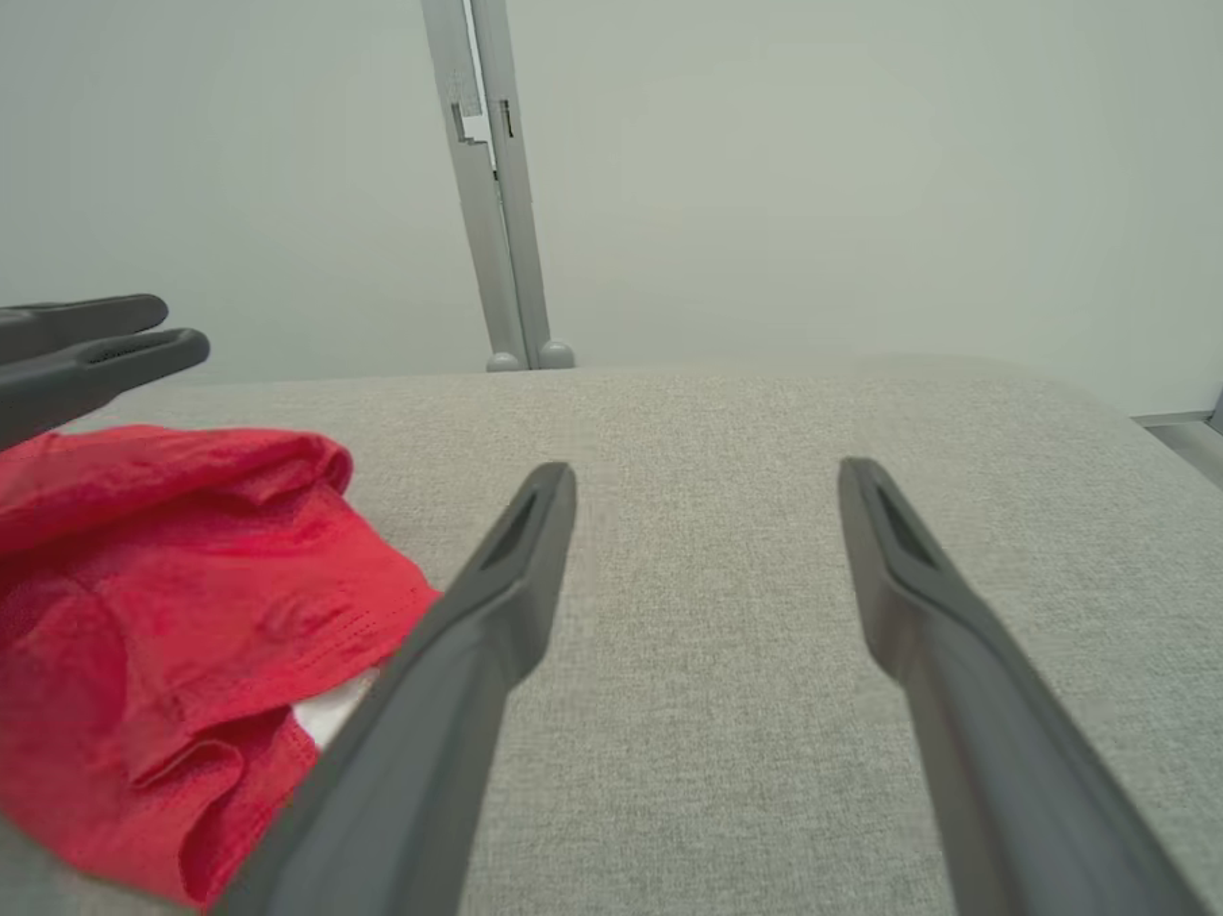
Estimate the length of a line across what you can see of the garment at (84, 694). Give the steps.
Real size ≈ 12.6 cm
Opposite edges: (34, 838), (179, 429)
Size in pixels = √((179 - 34)² + (838 - 429)²) = 434 px
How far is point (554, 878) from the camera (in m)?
0.17
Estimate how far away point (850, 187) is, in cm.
70.2
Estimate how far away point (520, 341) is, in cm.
75.1
